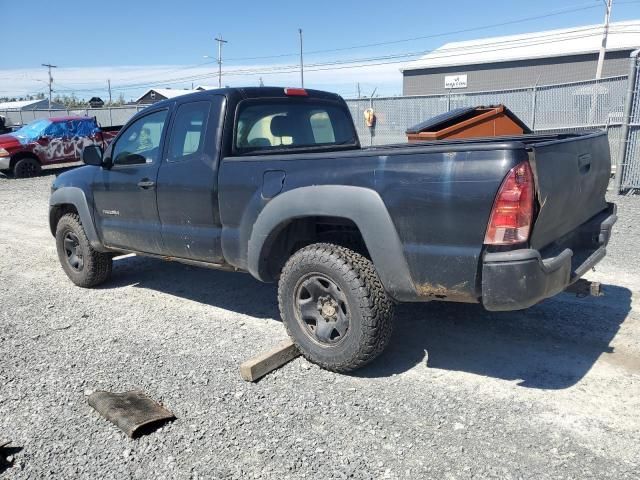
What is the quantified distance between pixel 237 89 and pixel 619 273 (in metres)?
4.12

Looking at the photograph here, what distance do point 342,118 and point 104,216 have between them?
250cm

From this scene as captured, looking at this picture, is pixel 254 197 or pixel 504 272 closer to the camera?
pixel 504 272

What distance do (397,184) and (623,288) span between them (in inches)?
124

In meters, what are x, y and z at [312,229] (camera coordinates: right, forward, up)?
(-0.05, 3.87, 0.07)

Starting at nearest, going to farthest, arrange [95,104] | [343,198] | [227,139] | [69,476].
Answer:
[69,476]
[343,198]
[227,139]
[95,104]

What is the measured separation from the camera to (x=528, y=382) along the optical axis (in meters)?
3.43

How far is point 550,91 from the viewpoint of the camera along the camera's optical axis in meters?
12.2

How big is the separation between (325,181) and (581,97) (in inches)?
403

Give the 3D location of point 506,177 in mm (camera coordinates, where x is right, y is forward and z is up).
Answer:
(932, 2719, 312)

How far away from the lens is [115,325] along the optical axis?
4.77m

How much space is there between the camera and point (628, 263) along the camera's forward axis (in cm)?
577

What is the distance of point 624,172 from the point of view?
974cm

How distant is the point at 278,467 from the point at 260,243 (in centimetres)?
155

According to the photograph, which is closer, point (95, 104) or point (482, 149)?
point (482, 149)

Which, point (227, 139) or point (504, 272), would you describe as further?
point (227, 139)

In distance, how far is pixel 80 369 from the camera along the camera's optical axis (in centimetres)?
391

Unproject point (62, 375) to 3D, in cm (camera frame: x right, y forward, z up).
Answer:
(-181, 382, -95)

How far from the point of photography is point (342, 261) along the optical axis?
3.41 m

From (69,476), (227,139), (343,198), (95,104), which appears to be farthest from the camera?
(95,104)

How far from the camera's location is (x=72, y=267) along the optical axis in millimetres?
5988

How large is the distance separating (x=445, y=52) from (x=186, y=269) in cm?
4761

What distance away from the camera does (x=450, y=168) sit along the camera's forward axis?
2.86 meters
